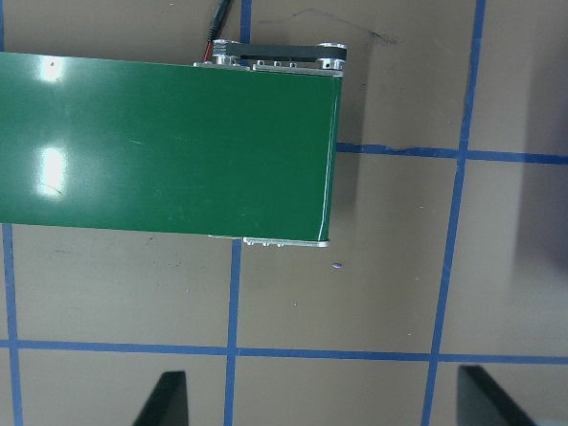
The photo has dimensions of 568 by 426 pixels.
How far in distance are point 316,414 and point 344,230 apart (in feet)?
0.751

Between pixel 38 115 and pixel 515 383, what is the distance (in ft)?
1.952

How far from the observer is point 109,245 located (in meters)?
0.482

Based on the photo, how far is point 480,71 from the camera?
0.462m

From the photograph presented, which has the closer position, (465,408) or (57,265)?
(465,408)

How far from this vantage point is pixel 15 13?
43.3 centimetres

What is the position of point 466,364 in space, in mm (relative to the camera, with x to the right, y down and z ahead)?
(219, 181, 528)

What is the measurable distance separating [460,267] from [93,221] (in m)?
0.391

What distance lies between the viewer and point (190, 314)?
50.1cm

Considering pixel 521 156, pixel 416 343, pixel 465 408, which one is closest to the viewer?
pixel 465 408

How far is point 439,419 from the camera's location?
541mm

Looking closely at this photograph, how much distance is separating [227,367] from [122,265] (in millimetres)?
168

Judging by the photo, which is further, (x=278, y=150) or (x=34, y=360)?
(x=34, y=360)

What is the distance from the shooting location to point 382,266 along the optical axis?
1.639 ft

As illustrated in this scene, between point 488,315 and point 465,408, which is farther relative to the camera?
point 488,315

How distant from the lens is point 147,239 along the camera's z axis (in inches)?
18.99

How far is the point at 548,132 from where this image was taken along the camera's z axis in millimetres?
478

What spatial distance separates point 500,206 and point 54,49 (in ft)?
1.632

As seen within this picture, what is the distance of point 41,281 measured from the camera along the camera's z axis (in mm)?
487

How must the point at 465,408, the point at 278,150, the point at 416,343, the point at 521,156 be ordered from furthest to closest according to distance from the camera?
1. the point at 416,343
2. the point at 521,156
3. the point at 278,150
4. the point at 465,408

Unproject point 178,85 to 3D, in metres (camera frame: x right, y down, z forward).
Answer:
(-0.092, -0.111, 0.387)

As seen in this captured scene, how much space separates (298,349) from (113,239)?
242mm

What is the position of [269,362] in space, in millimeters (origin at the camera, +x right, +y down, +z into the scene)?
(-17, 174, 516)
